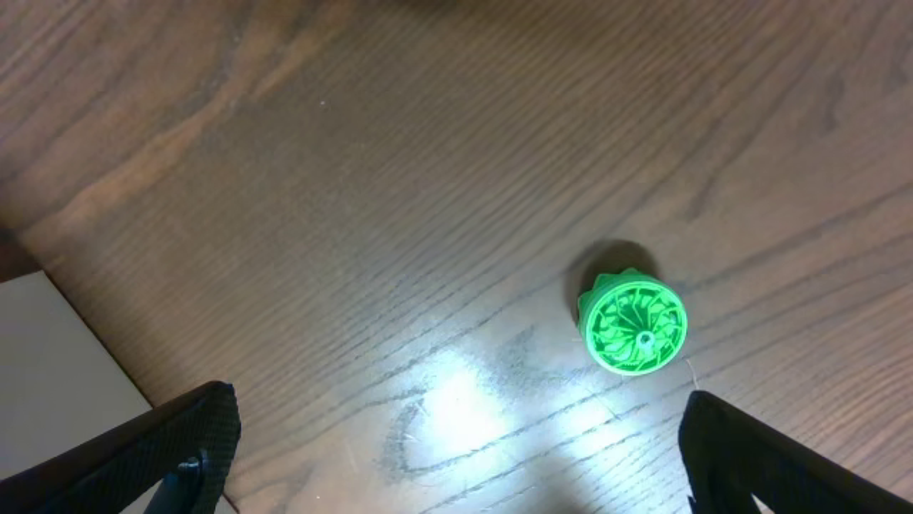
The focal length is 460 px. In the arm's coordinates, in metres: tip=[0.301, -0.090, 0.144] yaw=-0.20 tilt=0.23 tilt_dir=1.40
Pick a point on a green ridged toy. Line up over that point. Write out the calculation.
Green ridged toy: at (632, 309)
Spot straight below the gripper: (455, 262)
Error right in the picture ≈ 0.087 m
Error up in the picture ≈ -0.018 m
Picture right, in the arm's axes = (cos(yaw), sin(yaw)) = (cos(-0.20), sin(-0.20)) = (0.980, -0.199)
Picture up, in the arm's axes = (-sin(yaw), cos(yaw)) = (0.199, 0.980)
Move = error right · picture right + error up · picture up = 0.087 · (0.980, -0.199) + (-0.018) · (0.199, 0.980) = (0.082, -0.035) m
Goal = tip + move = (0.301, -0.090) + (0.082, -0.035) = (0.383, -0.125) m
Distance to move = √(0.082² + (-0.035)²) = 0.089 m
Lined up to begin with (within 0.02 m)? 0.089 ≥ 0.02, so no
